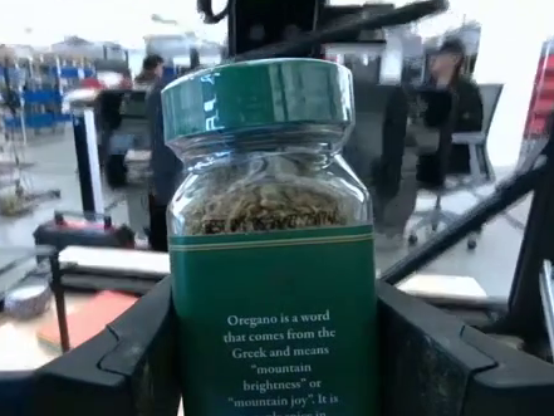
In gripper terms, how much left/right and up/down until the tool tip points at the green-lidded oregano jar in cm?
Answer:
left 0.5 and up 2.4
